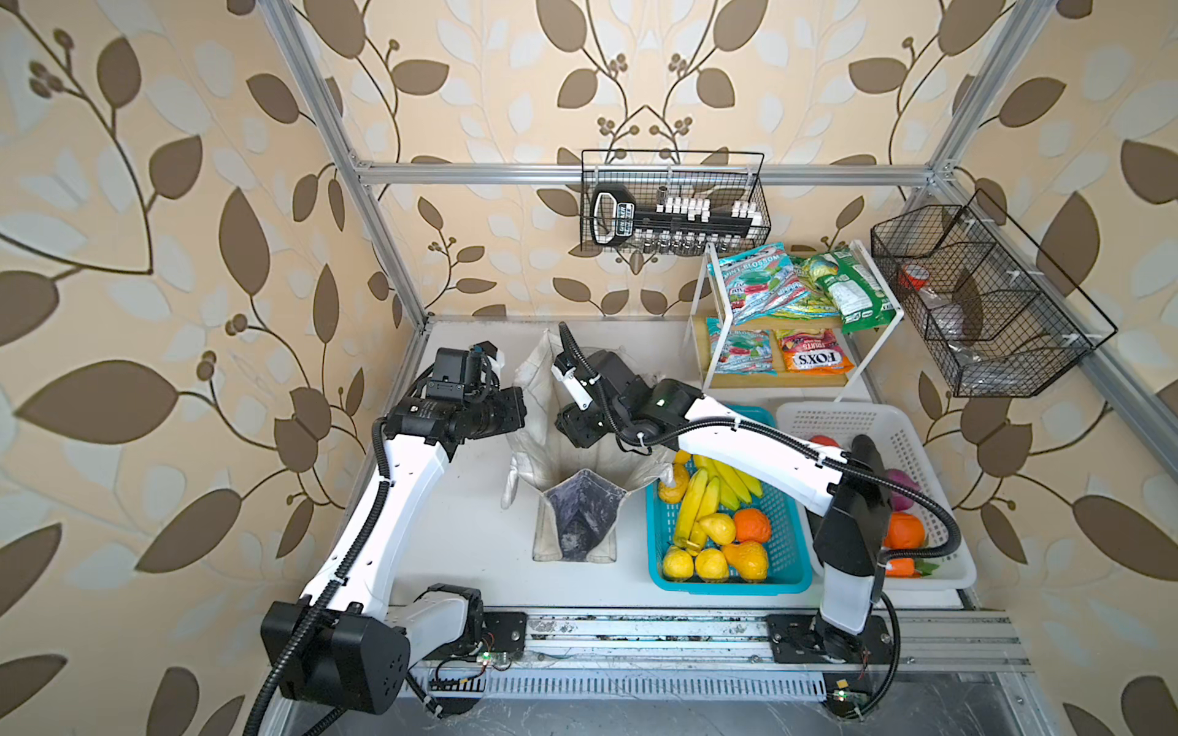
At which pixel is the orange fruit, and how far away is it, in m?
(749, 524), 0.819 m
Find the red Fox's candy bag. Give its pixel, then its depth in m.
(808, 353), 0.913 m
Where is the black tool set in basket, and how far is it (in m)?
(670, 224), 0.853 m
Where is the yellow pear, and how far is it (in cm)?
(750, 558), 78.1 cm
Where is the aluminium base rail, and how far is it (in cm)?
(516, 643), 74.7 cm
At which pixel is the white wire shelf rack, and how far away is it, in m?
(776, 319), 0.766 m
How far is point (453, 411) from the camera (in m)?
0.535
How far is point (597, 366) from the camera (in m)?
0.587
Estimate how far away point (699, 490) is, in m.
0.879
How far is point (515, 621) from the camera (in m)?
0.767
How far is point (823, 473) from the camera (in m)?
0.474
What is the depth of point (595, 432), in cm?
70.0
